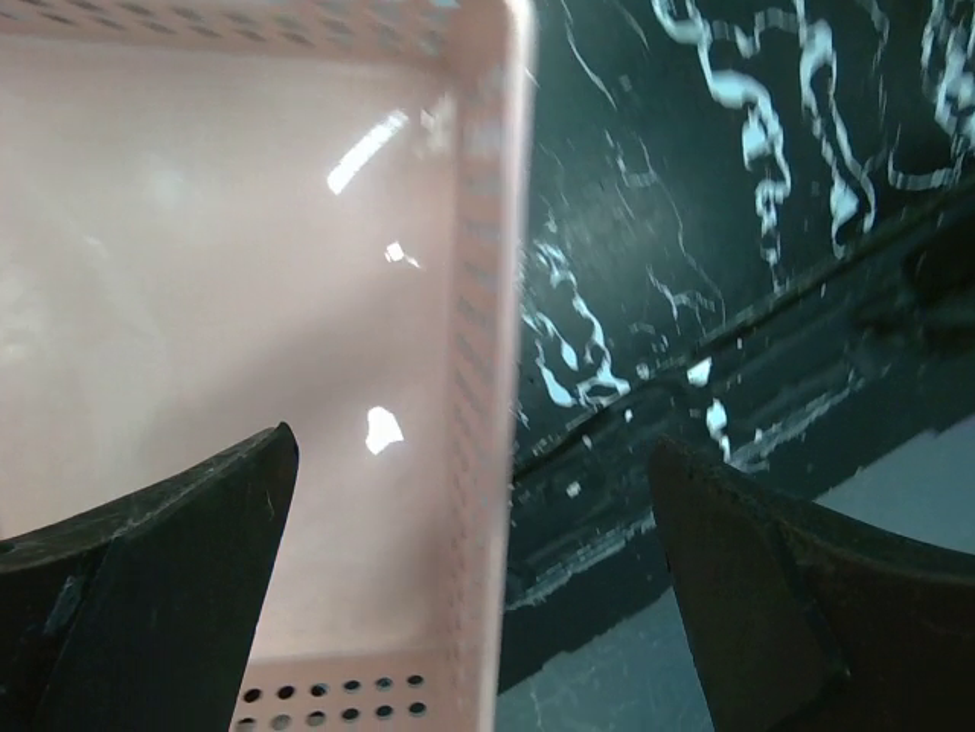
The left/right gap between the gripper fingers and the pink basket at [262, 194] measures 8.4 cm left.
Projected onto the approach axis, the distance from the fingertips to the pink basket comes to 12.2 cm.
